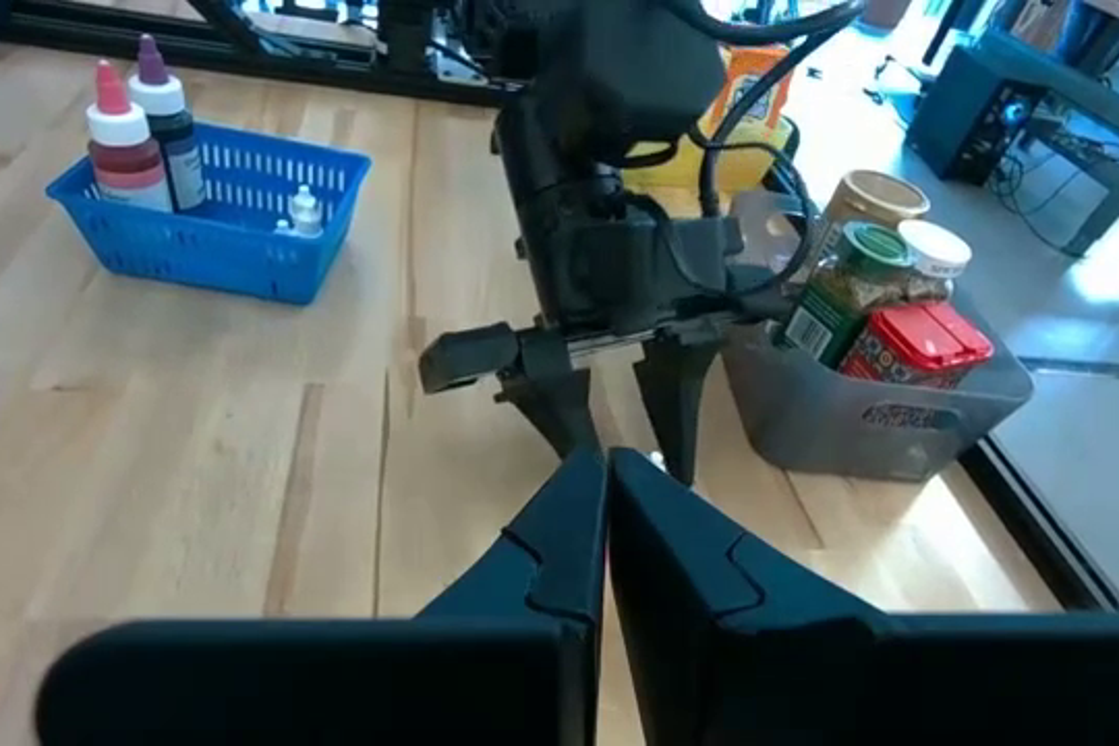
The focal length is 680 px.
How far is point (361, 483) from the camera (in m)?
0.333
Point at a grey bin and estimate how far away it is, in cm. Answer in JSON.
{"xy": [817, 413], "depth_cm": 36.1}
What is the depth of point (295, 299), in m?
0.414
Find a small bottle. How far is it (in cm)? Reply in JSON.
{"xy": [123, 146], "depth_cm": 35.8}
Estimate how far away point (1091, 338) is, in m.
2.358
